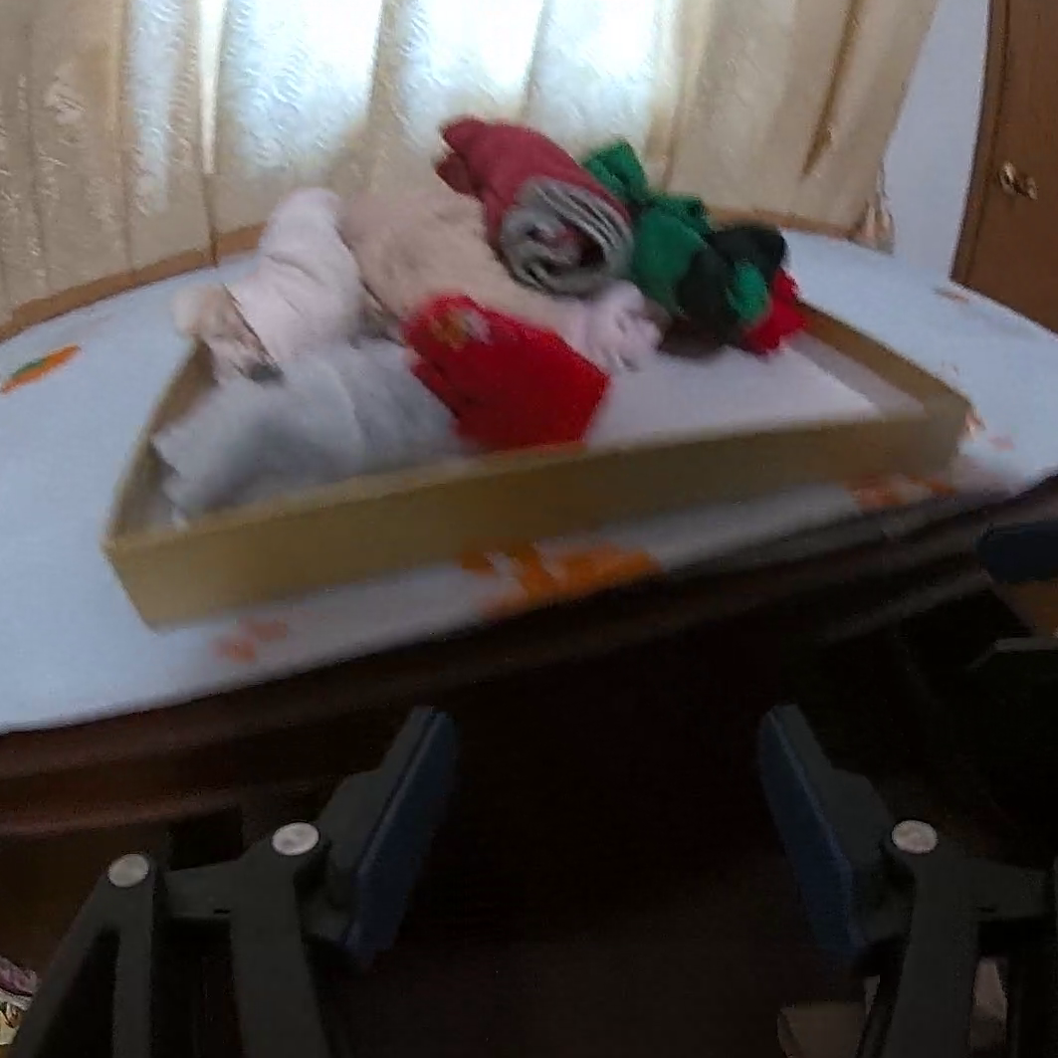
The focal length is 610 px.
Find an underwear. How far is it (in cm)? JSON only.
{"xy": [503, 377], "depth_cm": 17.0}
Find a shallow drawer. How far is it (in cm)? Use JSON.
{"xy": [523, 507], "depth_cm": 15.7}
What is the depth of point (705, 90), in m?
0.532
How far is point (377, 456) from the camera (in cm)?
15.7
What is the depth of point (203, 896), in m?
0.061
